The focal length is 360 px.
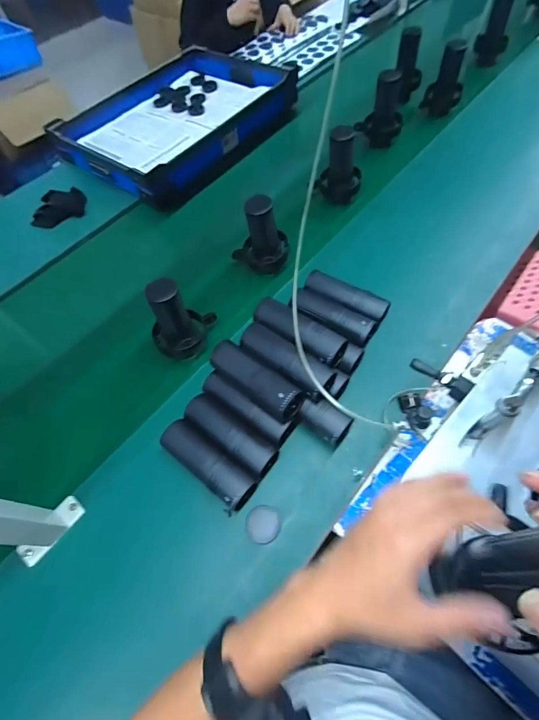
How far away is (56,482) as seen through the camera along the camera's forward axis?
0.66m

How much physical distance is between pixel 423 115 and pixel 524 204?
19.85 inches

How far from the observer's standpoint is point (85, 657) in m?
0.52

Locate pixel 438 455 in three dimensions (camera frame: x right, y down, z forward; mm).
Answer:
(206, 117, 437)

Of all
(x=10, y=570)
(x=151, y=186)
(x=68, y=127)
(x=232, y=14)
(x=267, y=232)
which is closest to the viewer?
(x=10, y=570)

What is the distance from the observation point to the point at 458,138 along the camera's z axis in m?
0.98

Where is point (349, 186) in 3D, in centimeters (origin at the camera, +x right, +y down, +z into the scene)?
(19.0, -40.9, 84.6)

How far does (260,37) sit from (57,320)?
128.4 centimetres

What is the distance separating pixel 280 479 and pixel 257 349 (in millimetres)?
211

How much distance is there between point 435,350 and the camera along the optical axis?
0.66 metres

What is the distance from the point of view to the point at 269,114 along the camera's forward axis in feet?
3.62

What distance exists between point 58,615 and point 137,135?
1224mm

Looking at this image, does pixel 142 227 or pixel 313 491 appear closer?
pixel 313 491

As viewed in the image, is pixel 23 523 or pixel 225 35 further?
pixel 225 35

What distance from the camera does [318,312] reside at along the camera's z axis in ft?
2.15

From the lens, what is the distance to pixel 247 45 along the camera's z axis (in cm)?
133.8

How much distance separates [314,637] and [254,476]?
0.892ft

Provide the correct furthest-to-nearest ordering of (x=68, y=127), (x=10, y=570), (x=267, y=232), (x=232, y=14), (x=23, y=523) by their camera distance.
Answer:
1. (x=232, y=14)
2. (x=68, y=127)
3. (x=267, y=232)
4. (x=10, y=570)
5. (x=23, y=523)

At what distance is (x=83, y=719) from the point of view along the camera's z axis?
0.49m

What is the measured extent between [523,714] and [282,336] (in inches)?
21.97

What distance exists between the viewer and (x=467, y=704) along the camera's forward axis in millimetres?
428

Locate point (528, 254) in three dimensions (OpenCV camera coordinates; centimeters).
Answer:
(78.5, -32.0, 108.8)

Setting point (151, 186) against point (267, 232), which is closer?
point (267, 232)
